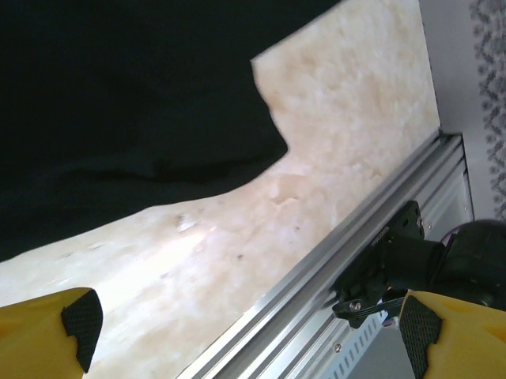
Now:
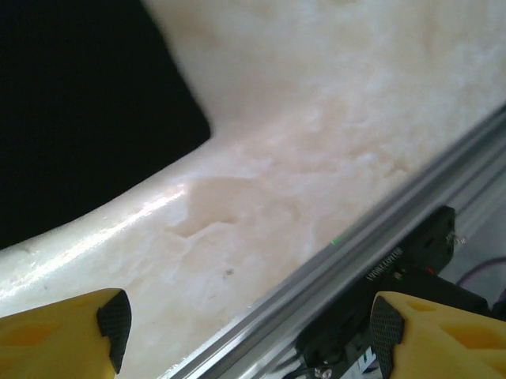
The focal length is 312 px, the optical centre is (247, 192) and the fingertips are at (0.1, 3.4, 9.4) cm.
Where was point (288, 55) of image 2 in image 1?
[314, 114]
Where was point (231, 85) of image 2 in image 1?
[293, 128]
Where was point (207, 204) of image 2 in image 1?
[286, 188]
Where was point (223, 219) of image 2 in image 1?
[293, 197]
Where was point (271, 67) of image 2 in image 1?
[308, 120]
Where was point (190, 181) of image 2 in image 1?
[278, 175]
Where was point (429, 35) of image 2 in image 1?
[378, 99]
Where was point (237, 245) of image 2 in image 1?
[300, 212]
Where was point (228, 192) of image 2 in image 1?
[294, 182]
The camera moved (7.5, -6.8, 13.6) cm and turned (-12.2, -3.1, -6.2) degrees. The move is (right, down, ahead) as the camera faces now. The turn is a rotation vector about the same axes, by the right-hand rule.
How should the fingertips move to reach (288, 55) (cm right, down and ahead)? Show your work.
In image 1: (314, 114)
Lens distortion: small
With the camera's turn undone = (314, 114) rotated by (12.2, 3.1, 6.2) degrees = (351, 46)
Shift in x = 351 - 288 = 63 px
Pixels from centre = 351 - 247 = 104 px
Depth = (focal length * move right - pixels from centre * move ahead) / shift = (312 * 7.5 - 104 * 13.6) / 63 = (2340 - 1414.4) / 63 = 925.6 / 63 = 14.7 cm
Right of the camera = (x - centre x) * depth / focal length = (288 - 247) * 14.7 / 312 = 1.9 cm
Down from the camera = (y - centre y) * depth / focal length = (55 - 192) * 14.7 / 312 = -6.5 cm
Offset = (right, down, depth) - fingertips = (1.9, -6.5, 14.7) - (0.1, 3.4, 9.4) = (1.8, -9.9, 5.3) cm
Would the fingertips close on that exact spot? no
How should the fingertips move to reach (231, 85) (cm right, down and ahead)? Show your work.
In image 1: (293, 128)
Lens distortion: small
With the camera's turn undone = (293, 128) rotated by (12.2, 3.1, 6.2) degrees = (325, 60)
Shift in x = 325 - 231 = 94 px
Pixels from centre = 325 - 247 = 78 px
Depth = (focal length * move right - pixels from centre * move ahead) / shift = (312 * 7.5 - 78 * 13.6) / 94 = (2340 - 1060.8) / 94 = 1279.2 / 94 = 13.6 cm
Right of the camera = (x - centre x) * depth / focal length = (231 - 247) * 13.6 / 312 = -0.7 cm
Down from the camera = (y - centre y) * depth / focal length = (85 - 192) * 13.6 / 312 = -4.7 cm
Offset = (right, down, depth) - fingertips = (-0.7, -4.7, 13.6) - (0.1, 3.4, 9.4) = (-0.8, -8.1, 4.2) cm
Would the fingertips close on that exact spot? no
